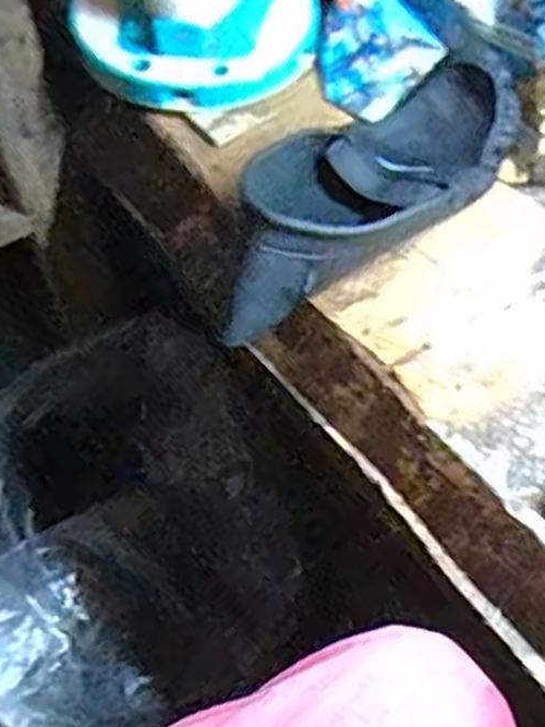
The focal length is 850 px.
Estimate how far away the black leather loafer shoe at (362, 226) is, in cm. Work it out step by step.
Edges: (232, 290), (520, 109)
True span across the line of sight ≈ 21.8 cm
Span in pixels = √((520 - 232)² + (290 - 109)²) = 340 px
Depth = focal length × true span / span in pixels = 850 × 21.8 / 340 = 54.5 cm
